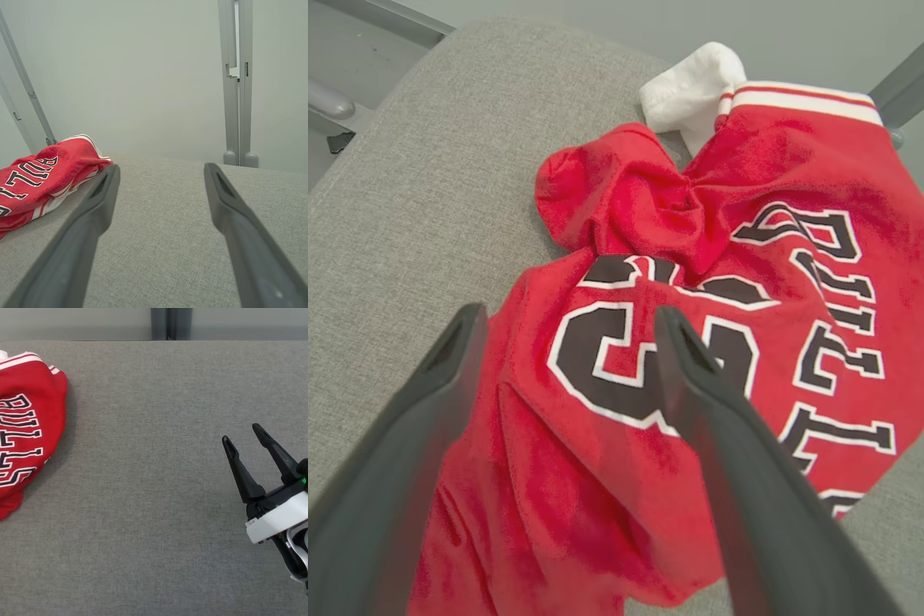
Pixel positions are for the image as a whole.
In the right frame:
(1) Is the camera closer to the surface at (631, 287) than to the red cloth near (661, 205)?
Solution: Yes
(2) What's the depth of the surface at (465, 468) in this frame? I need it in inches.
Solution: Approximately 5.9 inches
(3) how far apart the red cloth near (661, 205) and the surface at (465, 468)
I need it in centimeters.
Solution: Approximately 14.2 centimeters
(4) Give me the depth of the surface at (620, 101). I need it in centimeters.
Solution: Approximately 28.9 centimeters
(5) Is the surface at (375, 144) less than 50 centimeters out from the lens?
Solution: Yes
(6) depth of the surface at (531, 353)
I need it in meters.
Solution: Approximately 0.146 meters
